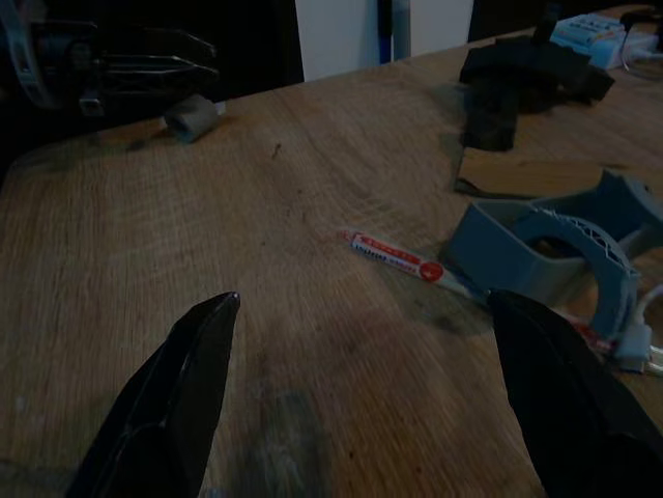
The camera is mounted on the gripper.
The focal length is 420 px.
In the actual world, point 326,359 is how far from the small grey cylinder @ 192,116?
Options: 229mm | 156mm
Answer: 229mm
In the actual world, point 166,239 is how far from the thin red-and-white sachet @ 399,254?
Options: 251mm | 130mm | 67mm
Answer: 130mm
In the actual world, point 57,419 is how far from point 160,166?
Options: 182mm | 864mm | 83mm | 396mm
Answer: 182mm
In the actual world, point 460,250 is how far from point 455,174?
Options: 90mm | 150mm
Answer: 90mm
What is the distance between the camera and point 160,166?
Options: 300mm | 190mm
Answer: 300mm
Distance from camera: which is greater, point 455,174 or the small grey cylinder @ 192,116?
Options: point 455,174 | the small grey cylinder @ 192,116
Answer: the small grey cylinder @ 192,116
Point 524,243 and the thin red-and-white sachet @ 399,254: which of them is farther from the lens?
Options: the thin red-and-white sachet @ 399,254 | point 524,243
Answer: the thin red-and-white sachet @ 399,254
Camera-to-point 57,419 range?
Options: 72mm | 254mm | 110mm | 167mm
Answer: 167mm
